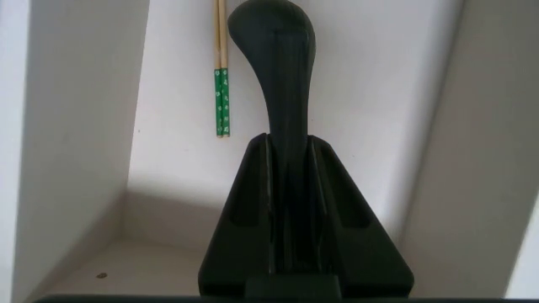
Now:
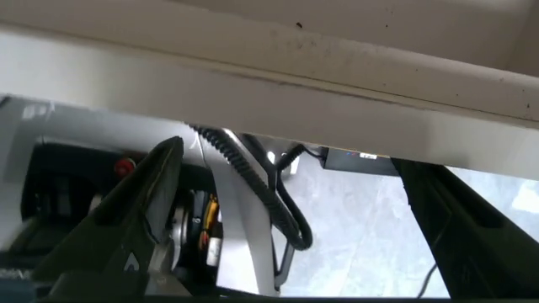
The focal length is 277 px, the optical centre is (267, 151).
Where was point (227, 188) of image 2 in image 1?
out of view
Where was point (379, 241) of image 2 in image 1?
out of view
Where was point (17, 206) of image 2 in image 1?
out of view
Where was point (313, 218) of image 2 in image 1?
out of view
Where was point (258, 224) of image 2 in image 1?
out of view
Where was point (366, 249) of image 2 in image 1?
out of view
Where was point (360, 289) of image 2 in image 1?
out of view
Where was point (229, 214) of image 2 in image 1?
out of view
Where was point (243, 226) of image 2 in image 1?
out of view
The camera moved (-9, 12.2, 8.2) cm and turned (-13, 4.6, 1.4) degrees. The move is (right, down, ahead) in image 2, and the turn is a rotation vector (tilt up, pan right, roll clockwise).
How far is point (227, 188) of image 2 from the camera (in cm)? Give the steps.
In image 1: out of view, so can't triangulate
Estimated depth: about 44.7 cm
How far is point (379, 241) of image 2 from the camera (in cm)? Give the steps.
In image 1: out of view, so can't triangulate
Estimated depth: about 82.3 cm
